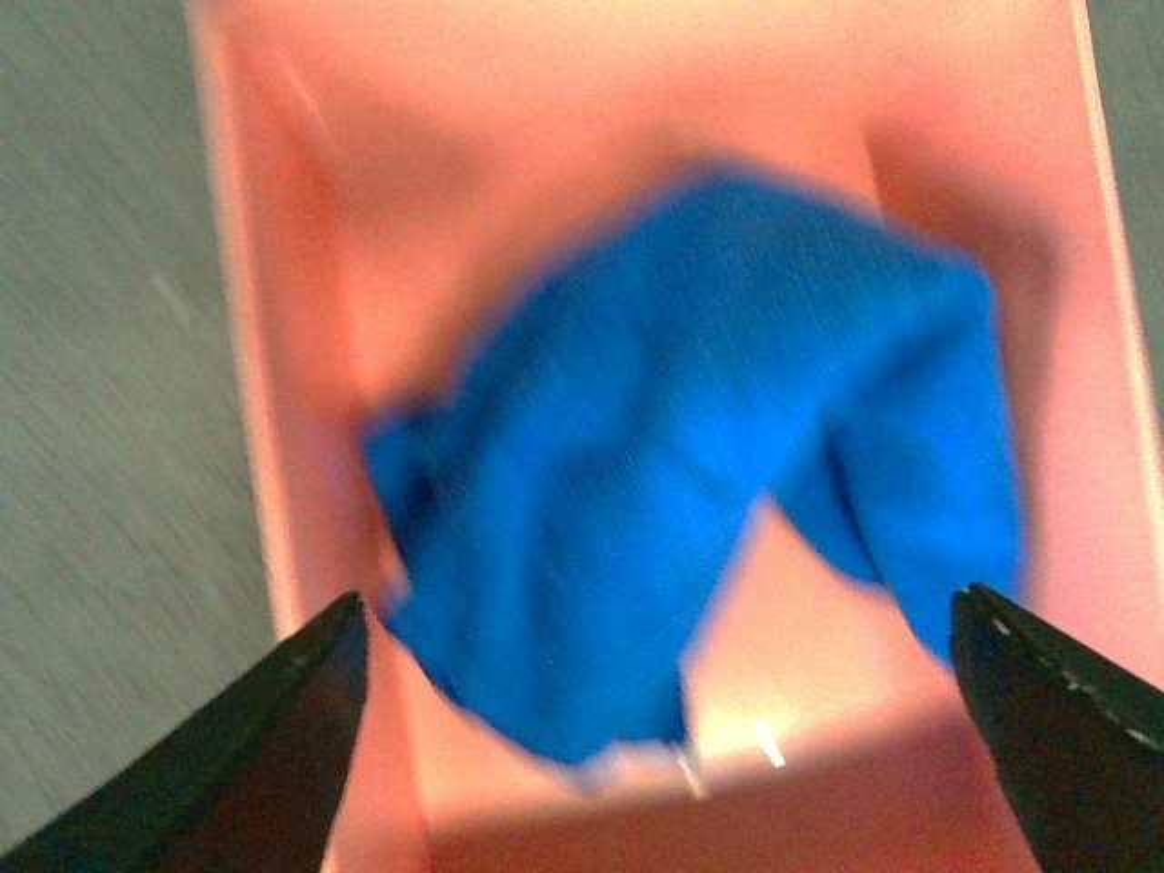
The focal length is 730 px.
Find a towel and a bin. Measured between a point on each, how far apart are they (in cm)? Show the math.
Towel: at (692, 511), depth ≈ 21.1 cm
Bin: at (275, 419), depth ≈ 19.2 cm
Difference in the image plane ≈ 11.7 cm
Depth difference = 21.1 - 19.2 = 1.9 cm
Straight-line distance = √(difference in the image plane² + depth difference²) = √(11.7² + 1.9²) = 11.9 cm
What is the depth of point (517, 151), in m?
0.280
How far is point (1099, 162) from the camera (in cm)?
20.1
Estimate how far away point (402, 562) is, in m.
0.263
